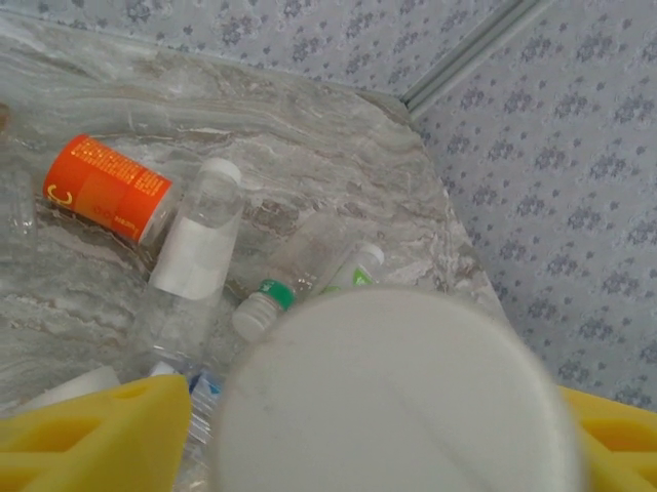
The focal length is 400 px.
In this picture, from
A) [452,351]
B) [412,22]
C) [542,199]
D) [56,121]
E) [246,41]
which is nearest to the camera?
[452,351]

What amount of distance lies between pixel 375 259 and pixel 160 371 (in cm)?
25.9

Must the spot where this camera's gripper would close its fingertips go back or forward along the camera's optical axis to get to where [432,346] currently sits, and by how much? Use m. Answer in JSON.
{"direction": "back", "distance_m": 0.029}

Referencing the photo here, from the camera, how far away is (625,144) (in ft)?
1.97

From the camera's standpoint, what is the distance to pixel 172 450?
3.41 inches

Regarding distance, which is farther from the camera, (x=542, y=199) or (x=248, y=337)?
(x=542, y=199)

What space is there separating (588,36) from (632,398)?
572mm

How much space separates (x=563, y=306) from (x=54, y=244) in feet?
2.39

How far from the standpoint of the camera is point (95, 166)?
0.982 ft

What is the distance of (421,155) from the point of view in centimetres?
74.5

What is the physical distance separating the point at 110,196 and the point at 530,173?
65.8 centimetres

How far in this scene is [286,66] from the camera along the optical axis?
2.003ft

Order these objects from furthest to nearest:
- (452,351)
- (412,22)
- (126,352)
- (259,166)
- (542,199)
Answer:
(542,199), (412,22), (259,166), (126,352), (452,351)

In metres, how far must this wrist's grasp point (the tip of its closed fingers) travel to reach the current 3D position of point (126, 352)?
0.28

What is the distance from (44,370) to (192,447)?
0.398ft

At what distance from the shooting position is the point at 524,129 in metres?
0.70

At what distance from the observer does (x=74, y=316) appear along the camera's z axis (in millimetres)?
303

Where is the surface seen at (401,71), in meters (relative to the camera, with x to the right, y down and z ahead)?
(0.126, -0.325, 0.741)

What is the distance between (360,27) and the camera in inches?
23.36

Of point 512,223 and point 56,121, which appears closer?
point 56,121

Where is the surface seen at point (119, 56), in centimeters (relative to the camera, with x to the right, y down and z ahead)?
(-22.9, -20.3, 42.6)

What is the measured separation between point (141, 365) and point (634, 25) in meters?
0.76

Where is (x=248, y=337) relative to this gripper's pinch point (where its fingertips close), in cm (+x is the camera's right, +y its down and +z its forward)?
(-7.6, 4.6, 26.3)

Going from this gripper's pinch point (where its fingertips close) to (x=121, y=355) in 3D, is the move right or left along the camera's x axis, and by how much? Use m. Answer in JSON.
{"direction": "left", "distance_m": 0.166}

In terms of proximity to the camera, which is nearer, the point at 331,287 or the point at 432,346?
the point at 432,346

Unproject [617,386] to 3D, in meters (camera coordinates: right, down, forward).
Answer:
(0.461, 0.228, 0.646)

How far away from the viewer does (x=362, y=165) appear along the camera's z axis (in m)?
0.62
